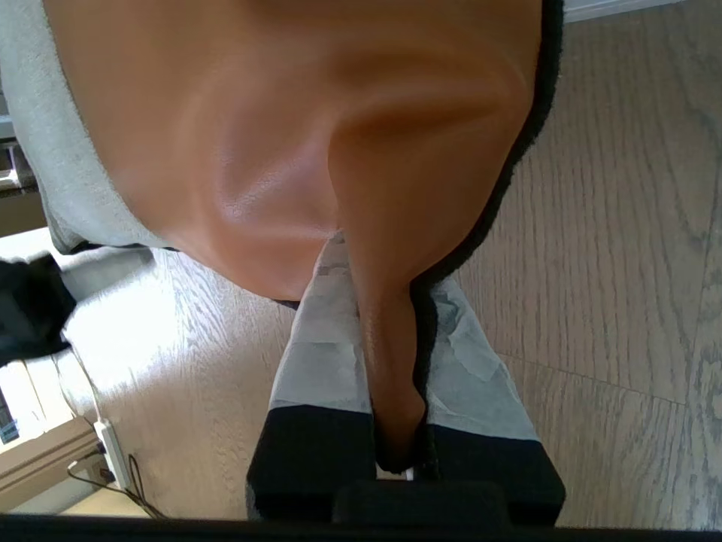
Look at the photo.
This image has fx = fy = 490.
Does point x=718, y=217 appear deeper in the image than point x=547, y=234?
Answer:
Nope
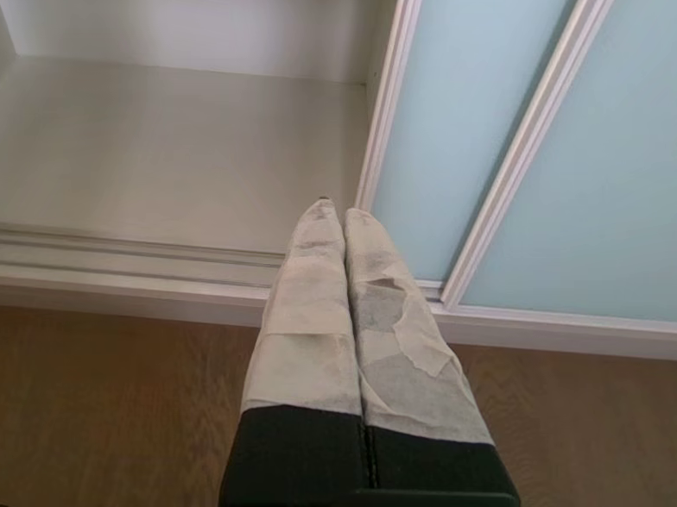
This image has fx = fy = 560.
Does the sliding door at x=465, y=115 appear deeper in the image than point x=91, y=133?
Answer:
Nope
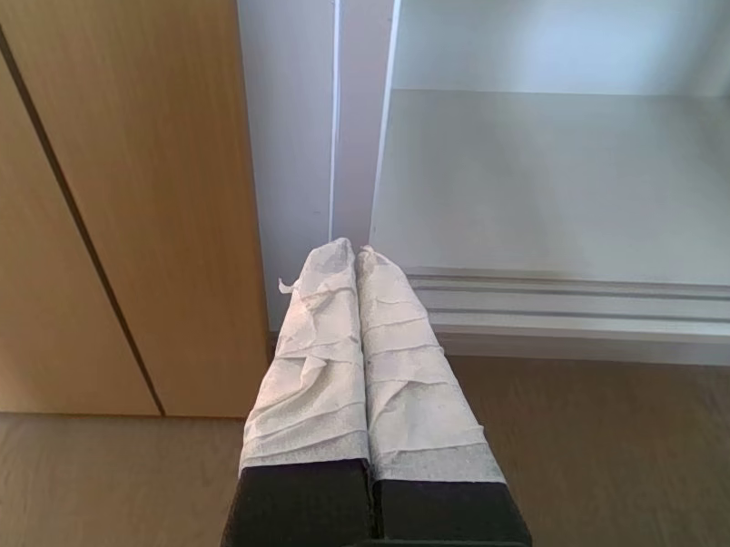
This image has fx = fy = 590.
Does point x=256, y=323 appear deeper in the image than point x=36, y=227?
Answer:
Yep
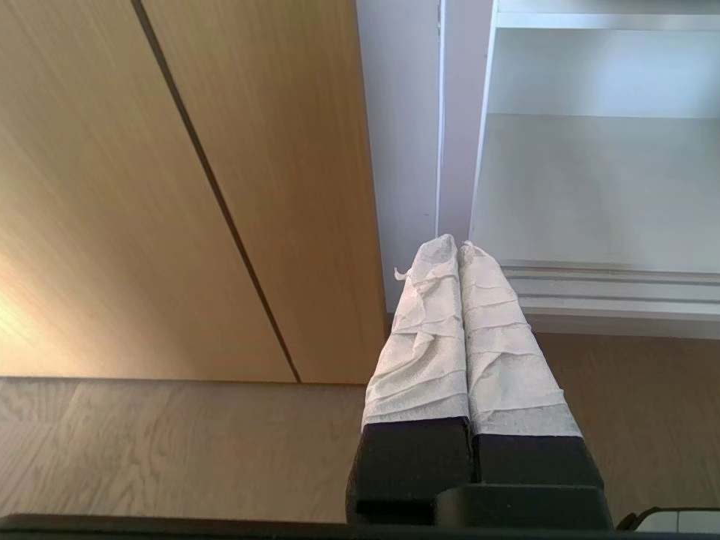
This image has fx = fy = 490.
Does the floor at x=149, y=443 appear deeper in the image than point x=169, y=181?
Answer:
Yep
